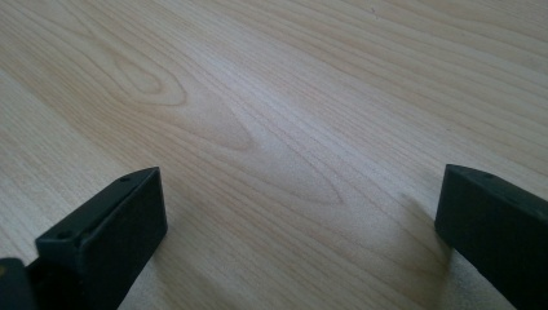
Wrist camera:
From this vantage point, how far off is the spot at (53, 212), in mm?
99
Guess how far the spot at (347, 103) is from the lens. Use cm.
12.1
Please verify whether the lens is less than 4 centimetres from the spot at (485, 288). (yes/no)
No.
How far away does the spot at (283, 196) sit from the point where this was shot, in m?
0.102
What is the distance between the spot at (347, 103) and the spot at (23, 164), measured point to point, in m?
0.131
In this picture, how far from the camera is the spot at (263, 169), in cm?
10.7
